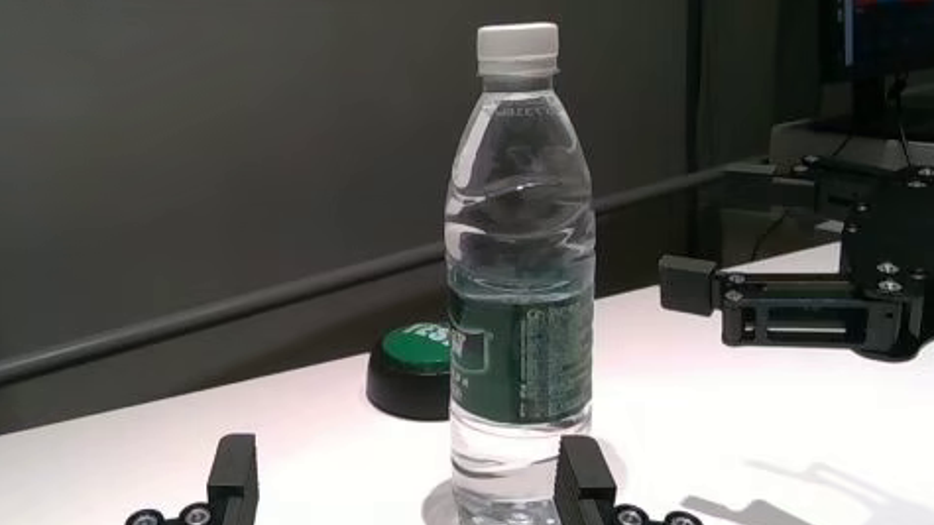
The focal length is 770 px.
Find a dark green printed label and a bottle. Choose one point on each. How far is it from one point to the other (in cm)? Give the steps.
Dark green printed label: at (520, 356), depth ≈ 30.8 cm
Bottle: at (520, 225), depth ≈ 29.5 cm
Gap across the image ≈ 5.2 cm
Depth gap = 30.8 - 29.5 = 1.3 cm
Total distance = sqrt(gap across the image^2 + depth gap^2) = sqrt(5.2^2 + 1.3^2) = 5.4 cm
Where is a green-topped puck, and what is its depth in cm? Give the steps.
Location: (406, 382)
Edges: (408, 327), (408, 417)
Size in the image = 417 - 327 = 90 px
Real size ≈ 5.7 cm
Depth = focal length * real size / size in the image = 770 * 5.7 / 90 = 48.8 cm
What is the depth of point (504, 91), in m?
0.298
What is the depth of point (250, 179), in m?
0.989
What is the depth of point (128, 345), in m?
0.745
